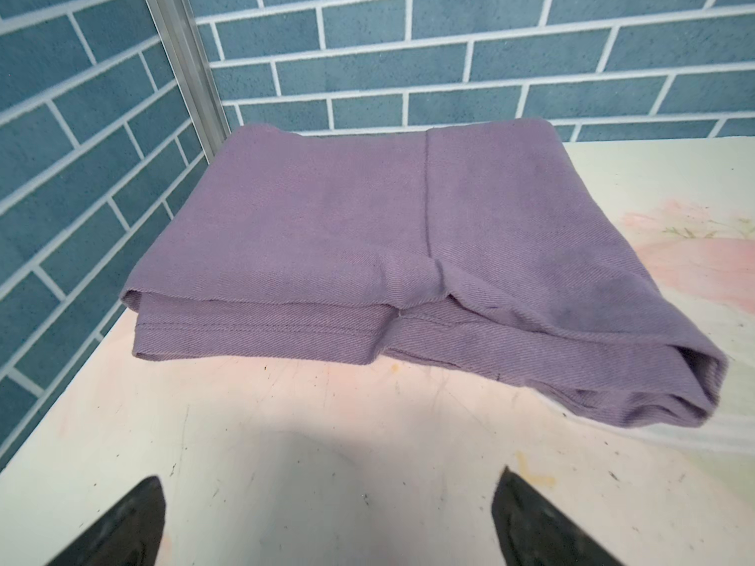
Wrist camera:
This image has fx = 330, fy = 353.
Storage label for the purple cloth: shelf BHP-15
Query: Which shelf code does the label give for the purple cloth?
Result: The label gives shelf code BHP-15 for the purple cloth.
Query: Tell me how the hand must move, in its own frame, to be at the trousers at (378,238). In centimeters, please.
Result: I'd say 3.5 centimetres right, 0.4 centimetres up and 17.1 centimetres forward.
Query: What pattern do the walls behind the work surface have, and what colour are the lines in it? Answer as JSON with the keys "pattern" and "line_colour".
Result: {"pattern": "brick", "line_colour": "white"}
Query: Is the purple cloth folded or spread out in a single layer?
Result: The purple cloth is folded.
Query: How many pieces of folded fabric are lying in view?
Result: Just one
